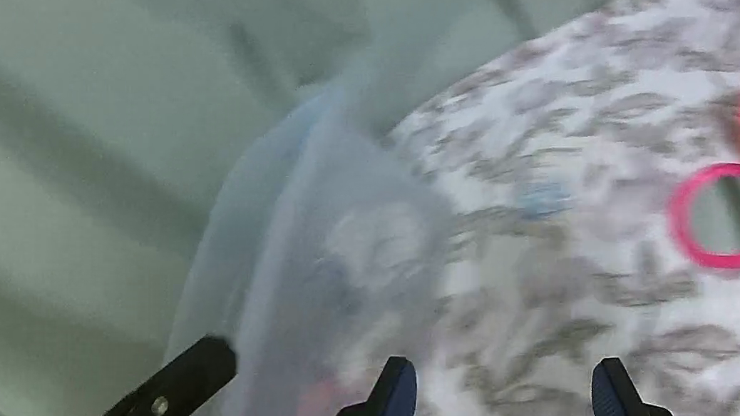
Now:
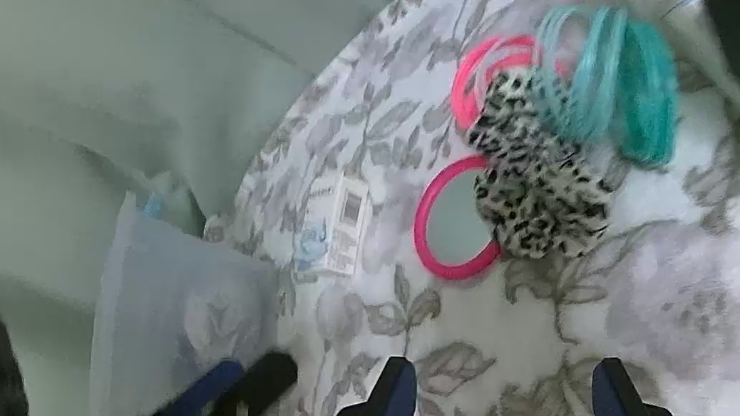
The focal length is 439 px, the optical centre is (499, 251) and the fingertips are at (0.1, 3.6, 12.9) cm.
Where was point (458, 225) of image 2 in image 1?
[720, 220]
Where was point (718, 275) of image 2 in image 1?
out of view
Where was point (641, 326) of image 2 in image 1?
out of view
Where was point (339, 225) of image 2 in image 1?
[587, 188]
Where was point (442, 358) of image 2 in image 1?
[692, 336]
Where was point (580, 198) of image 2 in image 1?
out of view
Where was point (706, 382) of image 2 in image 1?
out of view
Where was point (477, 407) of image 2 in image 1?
[724, 385]
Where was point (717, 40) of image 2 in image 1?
out of view
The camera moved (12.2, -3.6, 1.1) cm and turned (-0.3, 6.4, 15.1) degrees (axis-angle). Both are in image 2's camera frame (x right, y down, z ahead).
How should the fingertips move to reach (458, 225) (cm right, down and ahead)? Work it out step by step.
Same point in image 1: (720, 220)
Lens distortion: too large to triangulate
Estimated depth ≈ 24.6 cm
Right of the camera = (x − centre x) × depth ÷ focal length = (458 − 499) × 24.6 ÷ 439 = -2.3 cm
Down from the camera = (y − centre y) × depth ÷ focal length = (225 − 251) × 24.6 ÷ 439 = -1.5 cm
From the fingertips = (right, down, depth) − fingertips = (-2.3, -1.5, 24.6) − (0.1, 3.6, 12.9) = (-2.4, -5.1, 11.7) cm
If I closed now, would that point be between the fingertips? no
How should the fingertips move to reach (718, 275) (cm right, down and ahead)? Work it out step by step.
Same point in image 1: out of view, so can't triangulate
Estimated depth ≈ 15.6 cm
Right of the camera ≈ 8.5 cm
Down from the camera ≈ 0.9 cm
From the fingertips = (right, down, depth) − fingertips = (8.5, 0.9, 15.6) − (0.1, 3.6, 12.9) = (8.4, -2.7, 2.7) cm
If I closed now, would that point be between the fingertips? no
